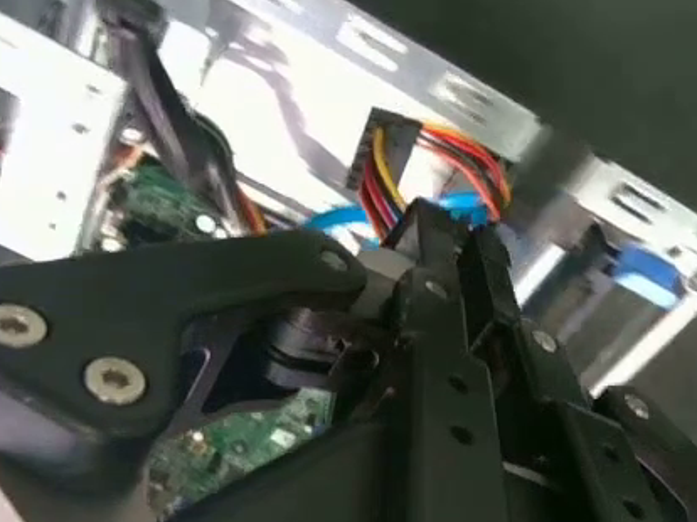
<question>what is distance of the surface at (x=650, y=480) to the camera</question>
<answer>0.101 metres</answer>
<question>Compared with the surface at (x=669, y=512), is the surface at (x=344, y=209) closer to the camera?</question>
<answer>no</answer>
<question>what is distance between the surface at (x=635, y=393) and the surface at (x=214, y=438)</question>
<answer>0.346 metres</answer>
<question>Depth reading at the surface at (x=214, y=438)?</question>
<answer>0.427 metres</answer>
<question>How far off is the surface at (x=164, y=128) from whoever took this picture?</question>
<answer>0.204 metres</answer>
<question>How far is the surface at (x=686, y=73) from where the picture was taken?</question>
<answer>0.127 metres</answer>
